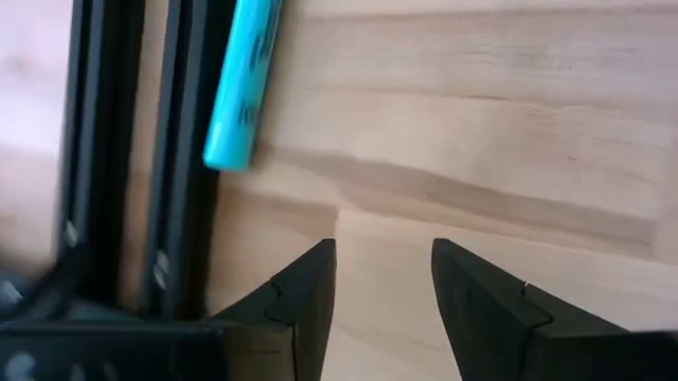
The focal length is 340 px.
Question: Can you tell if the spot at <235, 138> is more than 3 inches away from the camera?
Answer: yes

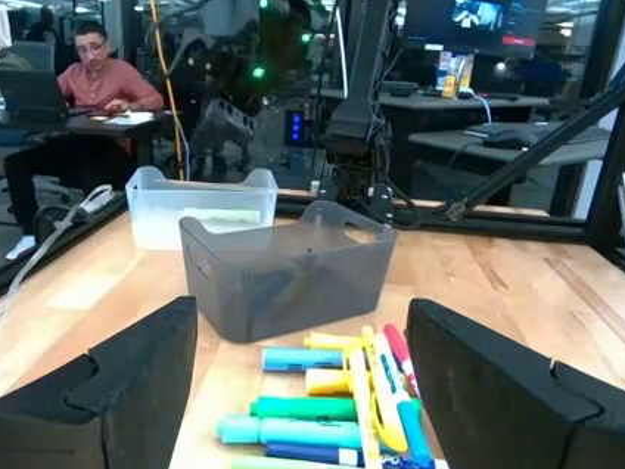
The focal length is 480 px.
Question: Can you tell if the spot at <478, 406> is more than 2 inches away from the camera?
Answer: yes

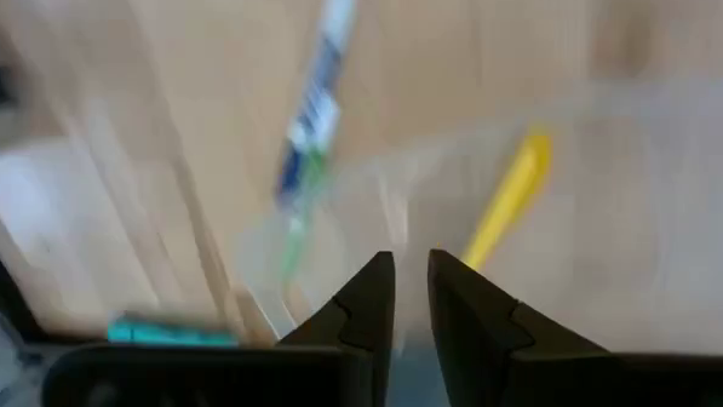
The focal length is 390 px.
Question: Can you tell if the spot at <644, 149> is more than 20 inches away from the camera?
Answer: no

